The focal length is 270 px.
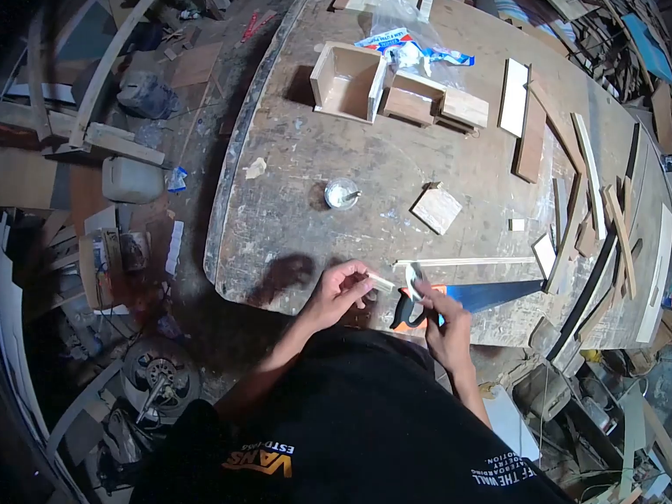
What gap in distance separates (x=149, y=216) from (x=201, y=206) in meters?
0.388

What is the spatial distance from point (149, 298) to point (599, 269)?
235.4cm

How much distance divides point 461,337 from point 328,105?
620 millimetres

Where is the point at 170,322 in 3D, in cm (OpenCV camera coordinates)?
(-107.6, 43.1, 143.8)

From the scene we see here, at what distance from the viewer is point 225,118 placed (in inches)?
54.04

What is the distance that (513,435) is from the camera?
1010 mm

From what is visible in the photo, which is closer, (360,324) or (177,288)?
(360,324)

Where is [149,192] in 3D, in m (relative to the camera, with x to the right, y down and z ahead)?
(-1.089, -0.348, 1.245)

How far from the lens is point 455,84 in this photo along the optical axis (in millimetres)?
618

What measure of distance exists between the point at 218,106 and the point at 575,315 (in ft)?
6.812

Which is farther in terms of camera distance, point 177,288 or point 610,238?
point 177,288

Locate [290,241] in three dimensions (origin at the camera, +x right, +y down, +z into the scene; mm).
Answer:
(-116, -25, 672)

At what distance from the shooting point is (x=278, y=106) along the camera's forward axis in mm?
644

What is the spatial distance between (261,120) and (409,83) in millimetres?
403

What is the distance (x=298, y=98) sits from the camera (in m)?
0.642

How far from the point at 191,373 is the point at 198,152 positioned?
53.64 inches

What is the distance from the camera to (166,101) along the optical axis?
1265 mm

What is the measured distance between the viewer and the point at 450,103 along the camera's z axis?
0.524 m

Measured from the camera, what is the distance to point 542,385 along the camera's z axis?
1123 millimetres

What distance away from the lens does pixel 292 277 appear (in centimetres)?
67.8
